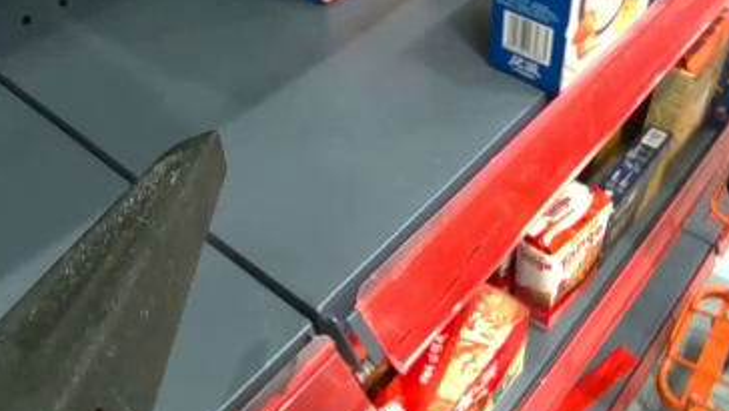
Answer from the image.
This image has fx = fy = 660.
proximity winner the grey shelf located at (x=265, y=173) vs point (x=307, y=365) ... point (x=307, y=365)
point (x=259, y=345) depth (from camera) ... 26.3 cm
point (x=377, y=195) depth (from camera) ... 31.3 cm
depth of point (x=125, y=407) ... 9.0 cm
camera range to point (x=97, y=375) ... 8.2 cm
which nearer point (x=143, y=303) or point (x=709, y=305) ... point (x=143, y=303)
